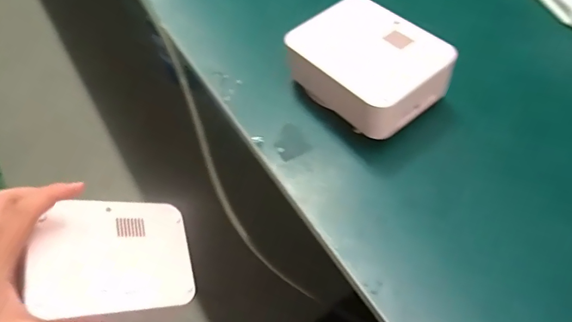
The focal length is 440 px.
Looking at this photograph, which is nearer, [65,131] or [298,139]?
[298,139]

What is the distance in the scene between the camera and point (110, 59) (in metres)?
2.25

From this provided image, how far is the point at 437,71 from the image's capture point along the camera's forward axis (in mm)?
354

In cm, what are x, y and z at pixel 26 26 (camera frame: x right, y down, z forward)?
(-104.5, -54.2, 179.7)

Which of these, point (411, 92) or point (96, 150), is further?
point (96, 150)

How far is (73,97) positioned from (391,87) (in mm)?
1406

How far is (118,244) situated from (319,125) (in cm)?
20.3

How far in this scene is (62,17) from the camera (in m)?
2.16

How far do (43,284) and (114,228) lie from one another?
0.07 m

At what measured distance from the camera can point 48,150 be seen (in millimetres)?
1490

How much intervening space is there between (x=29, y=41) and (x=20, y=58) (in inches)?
3.27

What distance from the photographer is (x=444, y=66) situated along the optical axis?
357mm

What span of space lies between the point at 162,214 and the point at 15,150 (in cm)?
131.1

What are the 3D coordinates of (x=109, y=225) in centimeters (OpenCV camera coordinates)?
(-15.0, 5.6, 37.6)

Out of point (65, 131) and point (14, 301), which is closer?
point (14, 301)

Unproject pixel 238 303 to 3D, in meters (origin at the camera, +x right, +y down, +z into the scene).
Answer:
(-0.113, 0.342, 1.048)

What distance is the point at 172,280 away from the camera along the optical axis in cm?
37.6

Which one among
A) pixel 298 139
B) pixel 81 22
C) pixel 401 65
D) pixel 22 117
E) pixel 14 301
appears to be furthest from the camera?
pixel 81 22

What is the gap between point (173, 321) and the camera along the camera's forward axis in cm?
100.6

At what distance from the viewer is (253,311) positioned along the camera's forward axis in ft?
3.40

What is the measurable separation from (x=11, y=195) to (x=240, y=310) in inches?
31.23

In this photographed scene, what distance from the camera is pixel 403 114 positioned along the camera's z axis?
0.37 meters

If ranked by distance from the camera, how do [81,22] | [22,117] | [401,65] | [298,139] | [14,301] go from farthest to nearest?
[81,22]
[22,117]
[298,139]
[401,65]
[14,301]
